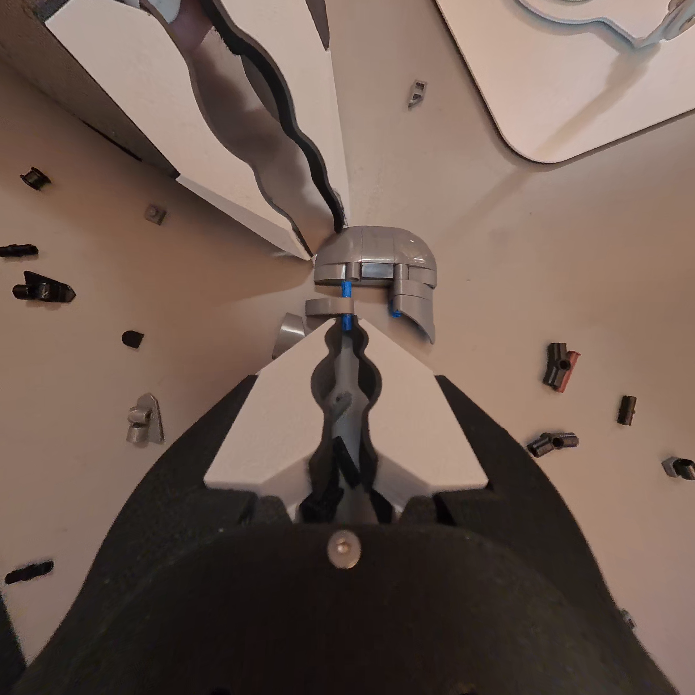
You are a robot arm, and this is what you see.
Question: Between pixel (16,575) and pixel (408,32), which is further from where the shot was taken?
A: pixel (408,32) B: pixel (16,575)
Answer: A: pixel (408,32)

Question: What's the distance from my viewpoint to pixel (474,130)?
A: 17.2 cm B: 28.7 cm C: 79.9 cm D: 47.9 cm
Answer: A: 17.2 cm

Question: Need depth of pixel (631,164) from the camera.
A: 8.8 cm B: 17.7 cm C: 35.9 cm
Answer: B: 17.7 cm

